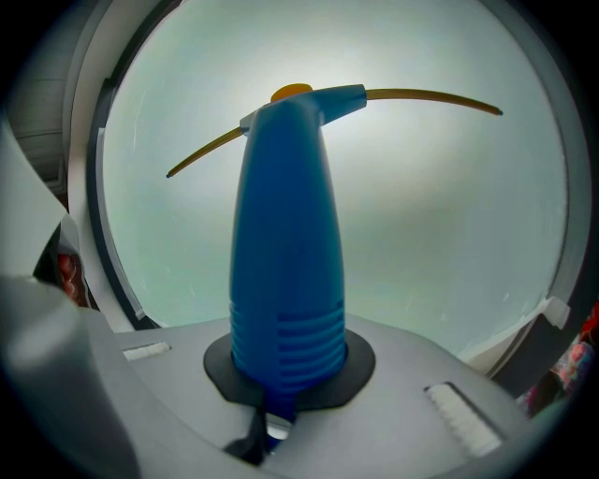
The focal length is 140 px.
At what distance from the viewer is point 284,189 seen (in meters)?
0.050

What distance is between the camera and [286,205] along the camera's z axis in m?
0.049

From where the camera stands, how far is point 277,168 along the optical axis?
5.2cm

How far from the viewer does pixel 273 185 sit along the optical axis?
0.050 m

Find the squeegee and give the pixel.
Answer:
(285,235)

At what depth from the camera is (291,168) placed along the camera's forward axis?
52 millimetres
